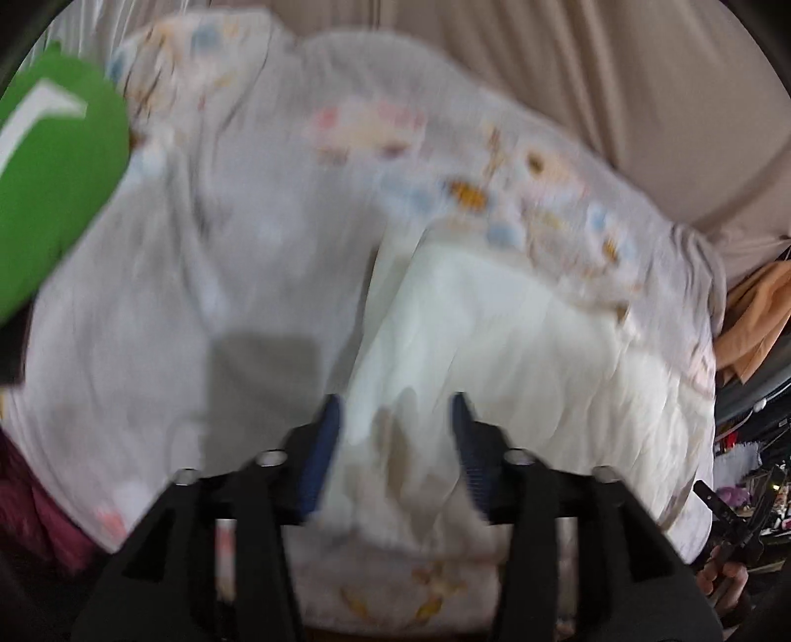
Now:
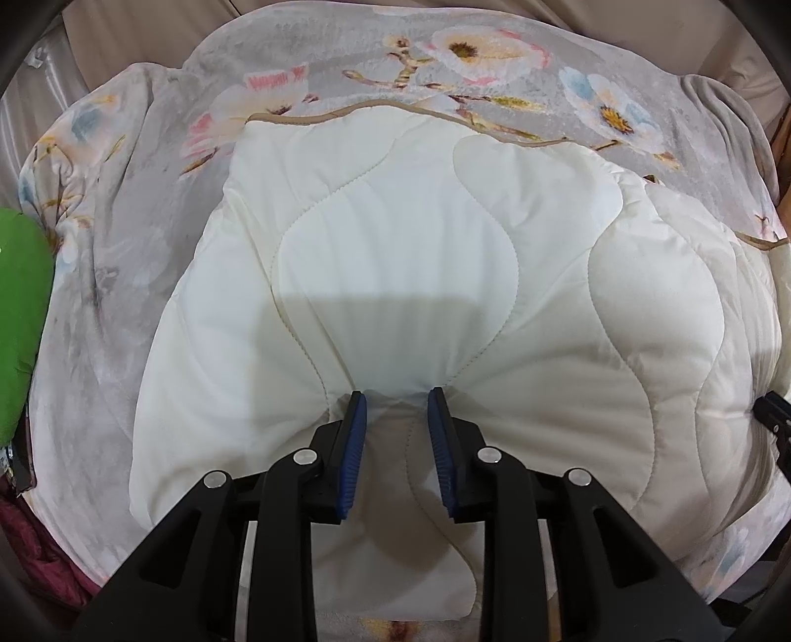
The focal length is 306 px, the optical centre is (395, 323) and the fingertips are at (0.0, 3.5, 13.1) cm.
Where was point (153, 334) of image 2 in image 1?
[286, 291]
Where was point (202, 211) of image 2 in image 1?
[339, 208]
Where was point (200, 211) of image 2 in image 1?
[337, 208]
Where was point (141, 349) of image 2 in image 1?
[267, 298]
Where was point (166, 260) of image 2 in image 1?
[301, 232]
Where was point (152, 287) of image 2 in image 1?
[285, 250]
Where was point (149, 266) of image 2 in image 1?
[279, 227]
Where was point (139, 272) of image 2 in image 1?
[266, 226]
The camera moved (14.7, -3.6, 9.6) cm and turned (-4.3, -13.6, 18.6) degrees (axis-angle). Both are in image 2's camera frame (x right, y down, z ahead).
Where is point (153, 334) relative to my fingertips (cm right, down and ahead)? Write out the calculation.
In image 1: (286, 291)
Lens distortion: too large to triangulate
Depth by eye ≈ 18.5 cm
Right of the camera ≈ -19.1 cm
Down from the camera ≈ 0.9 cm
From the fingertips = (right, down, depth) - fingertips = (-19.1, 0.9, 18.5) - (0.0, 3.5, 13.1) = (-19.1, -2.6, 5.4) cm
Between the fingers? no
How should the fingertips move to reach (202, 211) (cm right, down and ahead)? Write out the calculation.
In image 1: (339, 208)
Lens distortion: too large to triangulate
Depth by eye ≈ 22.6 cm
Right of the camera ≈ -17.7 cm
Down from the camera ≈ -10.3 cm
From the fingertips = (right, down, depth) - fingertips = (-17.7, -10.3, 22.6) - (0.0, 3.5, 13.1) = (-17.7, -13.8, 9.5) cm
Between the fingers? no
